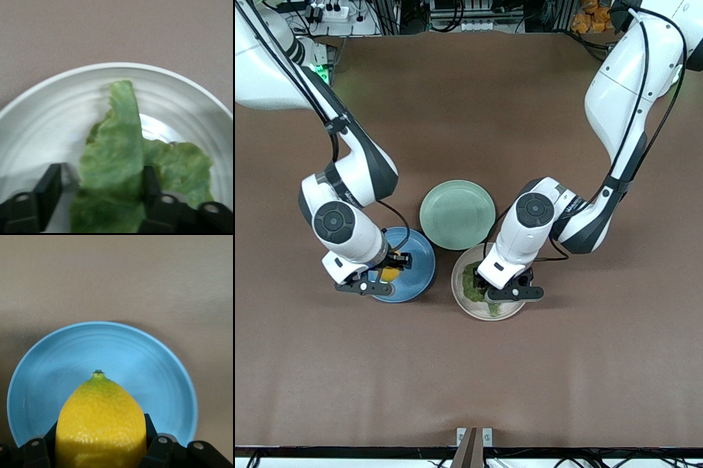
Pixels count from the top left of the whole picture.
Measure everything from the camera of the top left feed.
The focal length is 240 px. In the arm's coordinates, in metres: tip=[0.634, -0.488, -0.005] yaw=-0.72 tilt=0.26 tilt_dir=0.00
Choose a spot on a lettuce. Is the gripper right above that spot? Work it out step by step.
Lettuce: at (116, 154)
Going straight down, the gripper lands at: (102, 184)
Offset right in the image ≈ 0.004 m
Offset up in the image ≈ 0.025 m
Image right, in the arm's axes = (cos(yaw), sin(yaw)) = (cos(-0.72), sin(-0.72)) = (0.752, -0.659)
Image up, in the arm's axes = (-sin(yaw), cos(yaw)) = (0.659, 0.752)
Move = offset right · image right + offset up · image up = 0.004 · (0.752, -0.659) + 0.025 · (0.659, 0.752) = (0.019, 0.016) m
Target = tip + move = (0.634, -0.488) + (0.019, 0.016) = (0.653, -0.472) m
Length of the move = √(0.019² + 0.016²) = 0.025 m
Lined up (within 0.02 m)? 0.025 ≥ 0.02, so no
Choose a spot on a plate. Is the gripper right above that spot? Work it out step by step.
Plate: at (30, 129)
Going straight down, the gripper lands at: (102, 184)
Offset right in the image ≈ -0.047 m
Offset up in the image ≈ 0.040 m
Image right, in the arm's axes = (cos(yaw), sin(yaw)) = (cos(-0.72), sin(-0.72)) = (0.752, -0.659)
Image up, in the arm's axes = (-sin(yaw), cos(yaw)) = (0.659, 0.752)
Move = offset right · image right + offset up · image up = -0.047 · (0.752, -0.659) + 0.040 · (0.659, 0.752) = (-0.009, 0.061) m
Target = tip + move = (0.634, -0.488) + (-0.009, 0.061) = (0.625, -0.427) m
Length of the move = √((-0.009)² + 0.061²) = 0.062 m
Lined up (within 0.02 m)? 0.062 ≥ 0.02, so no
